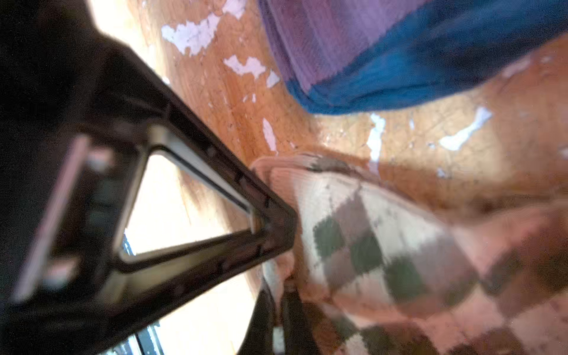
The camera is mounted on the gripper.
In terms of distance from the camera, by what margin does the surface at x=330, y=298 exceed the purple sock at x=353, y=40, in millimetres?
22 mm
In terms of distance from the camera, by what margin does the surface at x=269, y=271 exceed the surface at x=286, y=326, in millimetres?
24 mm
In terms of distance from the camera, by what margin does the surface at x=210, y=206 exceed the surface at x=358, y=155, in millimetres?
35 mm
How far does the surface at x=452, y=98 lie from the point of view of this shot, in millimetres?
66 mm
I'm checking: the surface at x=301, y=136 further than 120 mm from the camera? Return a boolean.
false
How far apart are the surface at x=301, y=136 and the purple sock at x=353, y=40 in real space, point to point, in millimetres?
37 mm
